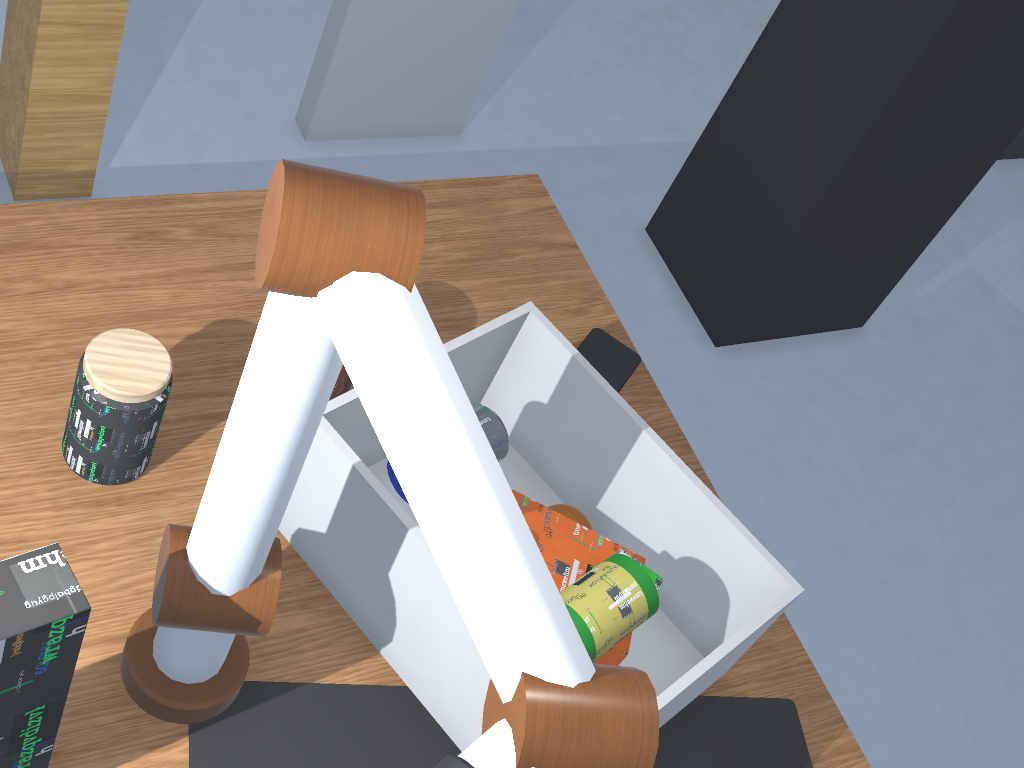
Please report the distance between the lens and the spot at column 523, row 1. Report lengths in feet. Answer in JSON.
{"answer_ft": 12.1}
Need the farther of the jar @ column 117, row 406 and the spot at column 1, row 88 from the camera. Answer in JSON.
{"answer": "spot at column 1, row 88"}
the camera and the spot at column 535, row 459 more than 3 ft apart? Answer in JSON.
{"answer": true}
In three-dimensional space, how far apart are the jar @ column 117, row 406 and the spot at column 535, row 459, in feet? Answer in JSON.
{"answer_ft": 1.6}
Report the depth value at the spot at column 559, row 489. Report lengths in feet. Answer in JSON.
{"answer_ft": 5.2}
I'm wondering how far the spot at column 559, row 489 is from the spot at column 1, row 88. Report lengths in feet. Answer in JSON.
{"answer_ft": 5.3}
